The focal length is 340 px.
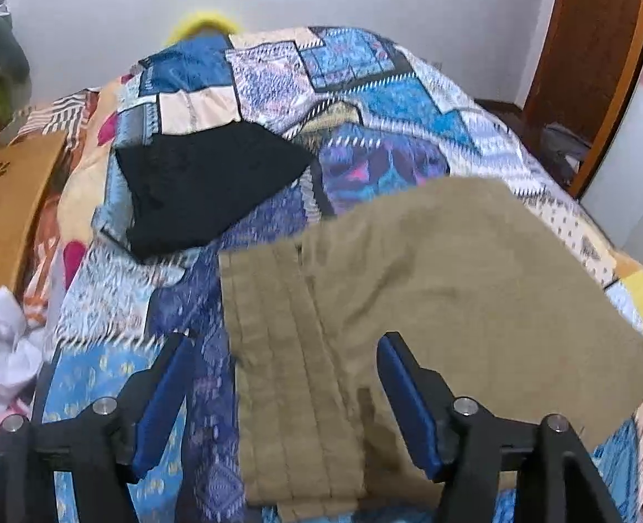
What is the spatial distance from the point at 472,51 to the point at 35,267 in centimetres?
232.4

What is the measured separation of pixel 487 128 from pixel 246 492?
69.4 cm

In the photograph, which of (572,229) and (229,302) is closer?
(229,302)

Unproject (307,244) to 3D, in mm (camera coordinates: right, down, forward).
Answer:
(-9, -11, 224)

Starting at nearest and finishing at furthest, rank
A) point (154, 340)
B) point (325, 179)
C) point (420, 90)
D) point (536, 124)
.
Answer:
point (154, 340), point (325, 179), point (420, 90), point (536, 124)

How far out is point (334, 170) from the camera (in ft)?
1.191

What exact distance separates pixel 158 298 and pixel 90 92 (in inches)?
32.14

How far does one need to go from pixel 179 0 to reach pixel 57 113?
2.638ft

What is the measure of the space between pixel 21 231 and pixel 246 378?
478 millimetres

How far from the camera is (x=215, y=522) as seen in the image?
0.414 ft

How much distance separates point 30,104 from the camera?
1.038 metres

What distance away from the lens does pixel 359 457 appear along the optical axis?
0.402 ft

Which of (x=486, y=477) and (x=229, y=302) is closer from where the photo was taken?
(x=486, y=477)

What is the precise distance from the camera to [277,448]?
124 mm

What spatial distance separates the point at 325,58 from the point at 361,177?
0.478 metres

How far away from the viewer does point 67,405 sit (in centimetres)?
22.1

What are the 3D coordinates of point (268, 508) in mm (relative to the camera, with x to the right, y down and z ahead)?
(-22, 119, 131)

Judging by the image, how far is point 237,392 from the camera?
0.478 ft

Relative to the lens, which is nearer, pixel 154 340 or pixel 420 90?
pixel 154 340

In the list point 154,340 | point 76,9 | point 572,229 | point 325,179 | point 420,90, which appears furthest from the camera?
point 76,9

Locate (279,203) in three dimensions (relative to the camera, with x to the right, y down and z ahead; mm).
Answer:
(-42, -59, 339)

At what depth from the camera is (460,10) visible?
4.695 feet

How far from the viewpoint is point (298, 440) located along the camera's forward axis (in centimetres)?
12.7
